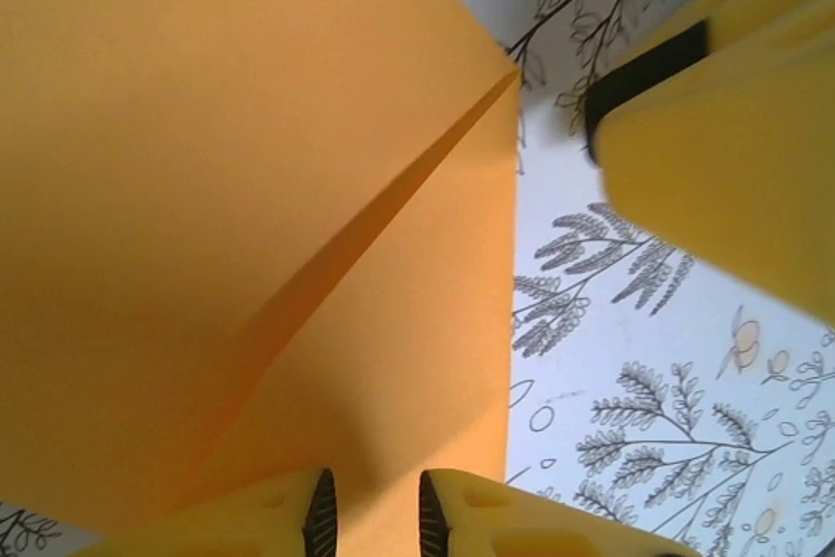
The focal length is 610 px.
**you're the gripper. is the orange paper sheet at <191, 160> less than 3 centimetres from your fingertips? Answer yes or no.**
No

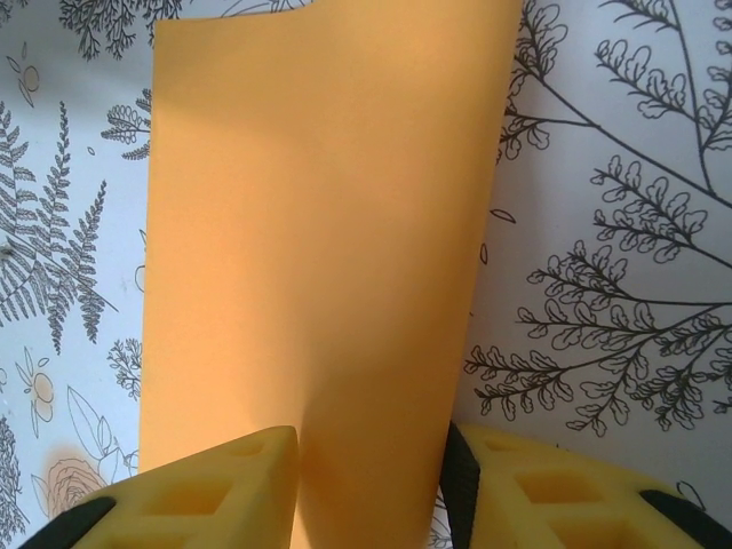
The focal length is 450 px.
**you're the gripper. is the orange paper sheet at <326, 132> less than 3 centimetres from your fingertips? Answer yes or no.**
No

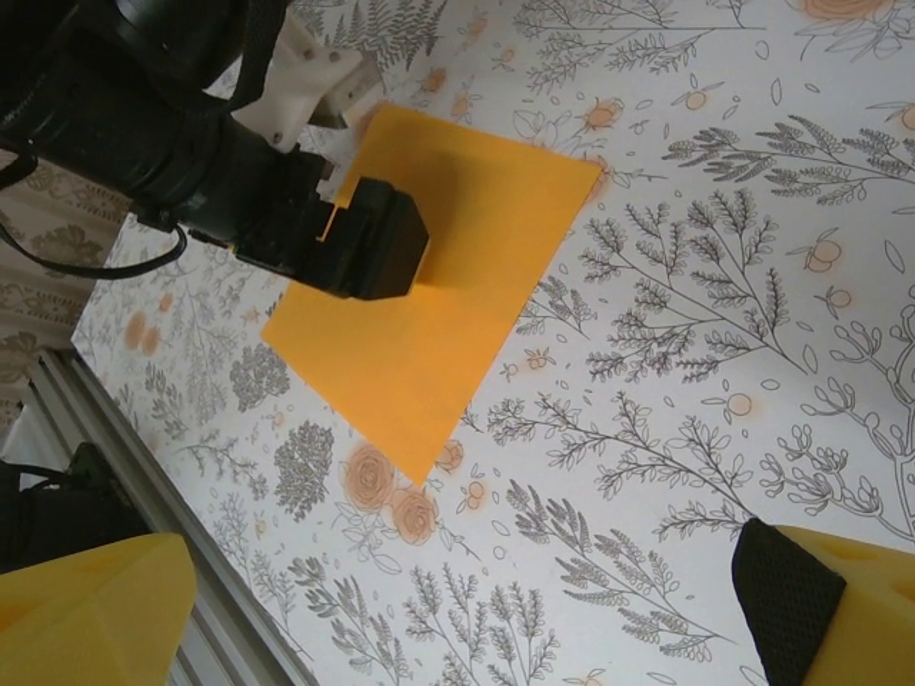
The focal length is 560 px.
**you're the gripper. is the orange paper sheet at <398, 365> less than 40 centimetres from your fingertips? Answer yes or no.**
Yes

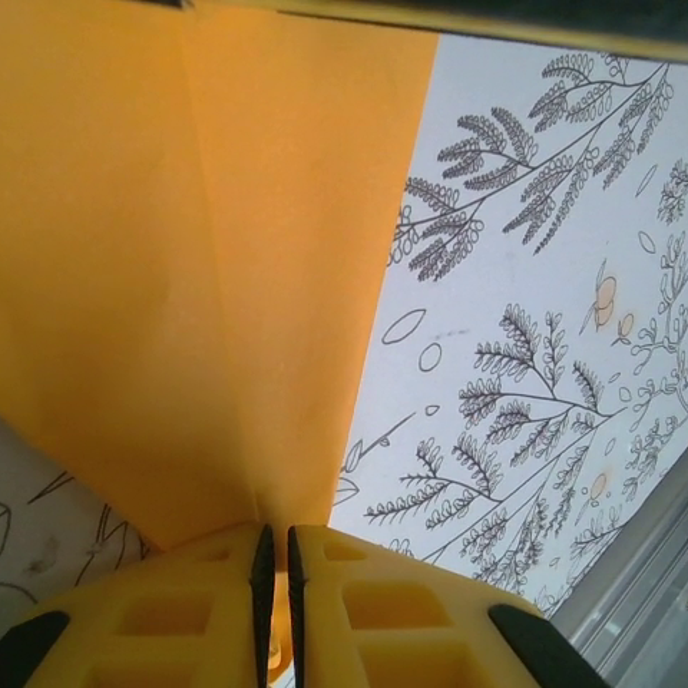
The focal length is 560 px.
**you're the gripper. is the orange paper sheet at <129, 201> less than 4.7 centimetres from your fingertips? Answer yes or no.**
No

